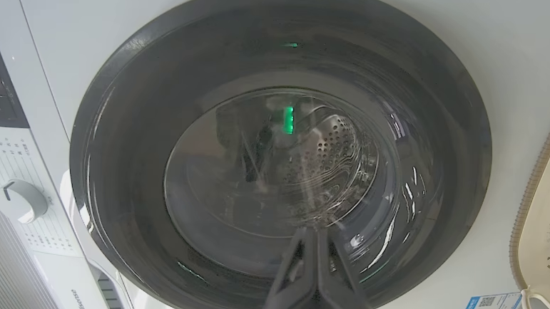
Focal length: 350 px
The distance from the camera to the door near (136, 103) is 14.0 in.
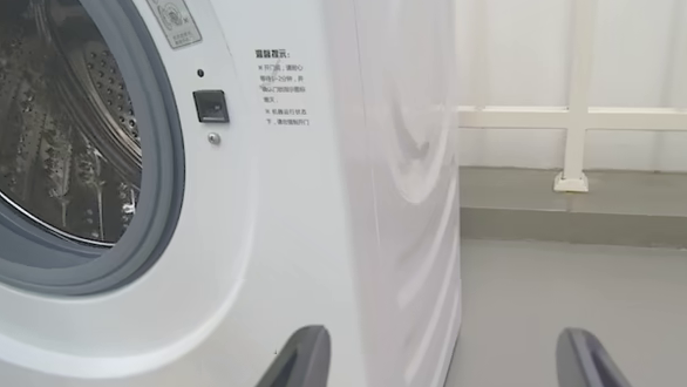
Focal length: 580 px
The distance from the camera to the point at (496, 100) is 52.3 in.
